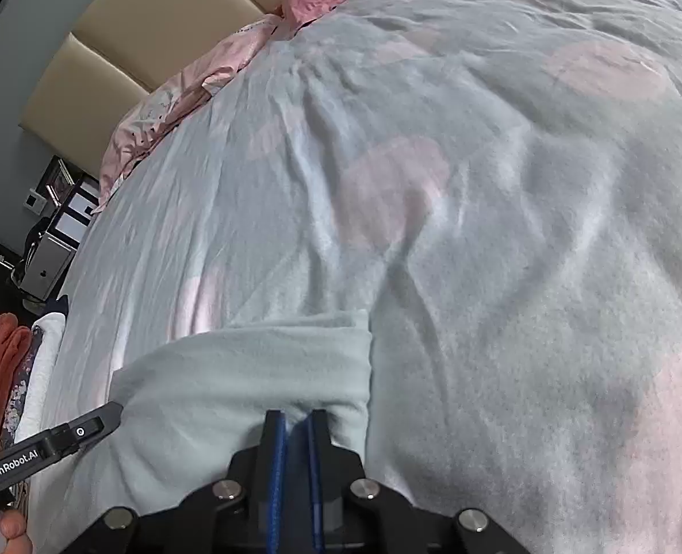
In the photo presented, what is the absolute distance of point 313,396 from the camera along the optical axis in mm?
115

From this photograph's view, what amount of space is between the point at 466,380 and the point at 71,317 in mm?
664

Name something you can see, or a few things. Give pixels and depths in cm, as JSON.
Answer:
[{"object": "nightstand", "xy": [50, 261], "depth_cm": 104.2}, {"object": "padded headboard", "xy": [164, 54], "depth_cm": 89.4}]

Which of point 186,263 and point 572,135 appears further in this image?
point 186,263

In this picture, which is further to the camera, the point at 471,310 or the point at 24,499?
the point at 24,499

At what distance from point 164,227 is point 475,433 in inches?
14.59

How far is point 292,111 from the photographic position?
30.6 centimetres

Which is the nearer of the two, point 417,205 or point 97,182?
point 417,205

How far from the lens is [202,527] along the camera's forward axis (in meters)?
0.053

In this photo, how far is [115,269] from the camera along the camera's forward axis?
1.396 ft

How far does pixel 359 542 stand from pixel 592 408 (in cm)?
6.9

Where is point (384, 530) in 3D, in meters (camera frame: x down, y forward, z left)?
(0.050, 0.057, -0.010)

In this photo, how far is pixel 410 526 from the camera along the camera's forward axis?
58 millimetres

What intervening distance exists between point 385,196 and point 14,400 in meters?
0.602

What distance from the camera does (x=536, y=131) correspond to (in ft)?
0.437

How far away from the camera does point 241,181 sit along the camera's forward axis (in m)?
0.287

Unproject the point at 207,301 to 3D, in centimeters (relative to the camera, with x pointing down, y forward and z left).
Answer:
(1.4, 21.2, 8.4)

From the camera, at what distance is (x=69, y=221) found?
1.040 metres
